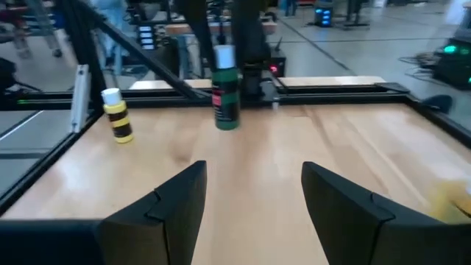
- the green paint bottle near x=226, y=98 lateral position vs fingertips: left by 20mm
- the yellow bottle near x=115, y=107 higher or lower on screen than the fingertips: higher
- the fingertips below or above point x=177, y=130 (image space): below
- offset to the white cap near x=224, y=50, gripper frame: left by 21mm, up by 46mm, forward by 175mm
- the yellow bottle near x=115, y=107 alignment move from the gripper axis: left by 218mm, down by 51mm
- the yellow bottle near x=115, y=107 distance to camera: 414mm
